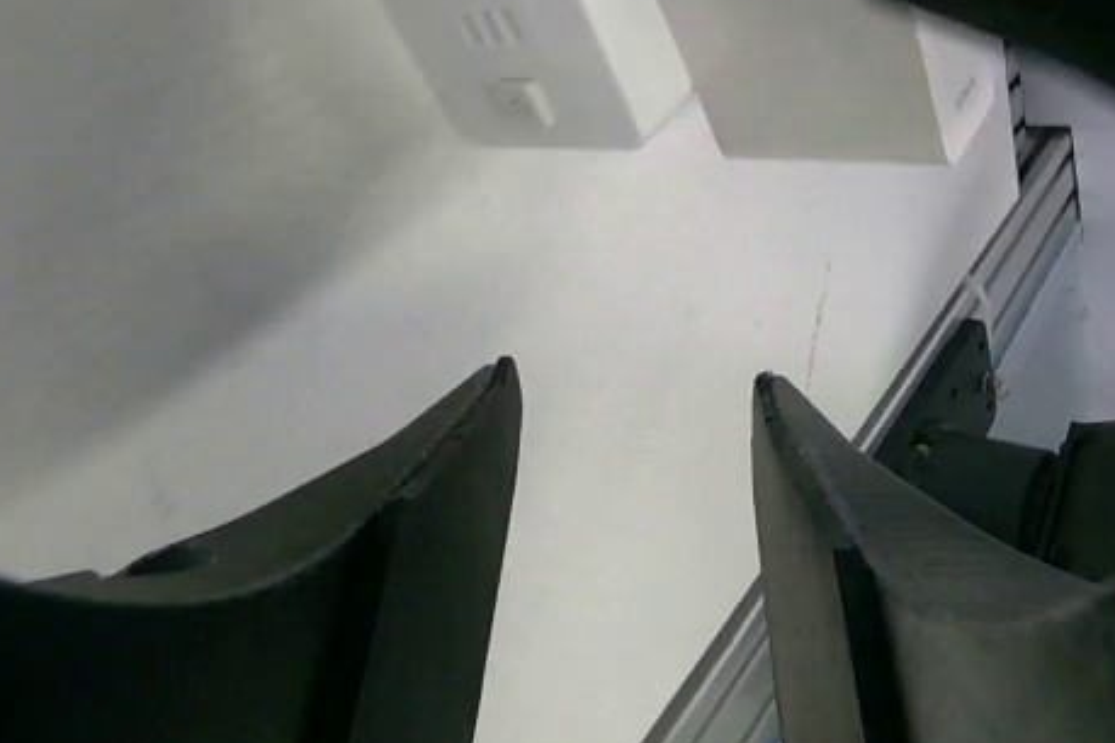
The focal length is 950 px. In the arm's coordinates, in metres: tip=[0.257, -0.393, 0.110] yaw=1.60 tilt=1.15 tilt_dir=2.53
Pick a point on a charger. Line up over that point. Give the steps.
Charger: pixel (819, 30)
Going straight down, the gripper lands at: (301, 340)
Gap right in the image: about 0.051 m
Gap up in the image: about 0.064 m
Image right, in the arm's axes = (cos(yaw), sin(yaw)) = (cos(1.60), sin(1.60)) = (-0.029, 1.000)
Image up, in the arm's axes = (-sin(yaw), cos(yaw)) = (-1.000, -0.029)
Move = gap right * image right + gap up * image up = 0.051 * (-0.029, 1.000) + 0.064 * (-1.000, -0.029) = (-0.065, 0.049) m
Goal = tip + move = (0.257, -0.393) + (-0.065, 0.049) = (0.192, -0.344) m
Length of the move = sqrt((-0.065)^2 + 0.049^2) = 0.081 m
Lined up already (within 0.02 m)? 0.081 >= 0.02, so no
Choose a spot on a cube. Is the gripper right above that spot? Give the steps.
Cube: pixel (545, 15)
Going straight down, the gripper lands at: (301, 340)
Gap right in the image: about 0.024 m
Gap up in the image: about 0.067 m
Image right, in the arm's axes = (cos(yaw), sin(yaw)) = (cos(1.60), sin(1.60)) = (-0.029, 1.000)
Image up, in the arm's axes = (-sin(yaw), cos(yaw)) = (-1.000, -0.029)
Move = gap right * image right + gap up * image up = 0.024 * (-0.029, 1.000) + 0.067 * (-1.000, -0.029) = (-0.068, 0.022) m
Goal = tip + move = (0.257, -0.393) + (-0.068, 0.022) = (0.189, -0.371) m
Length of the move = sqrt((-0.068)^2 + 0.022^2) = 0.071 m
Lined up (within 0.02 m)? 0.071 >= 0.02, so no
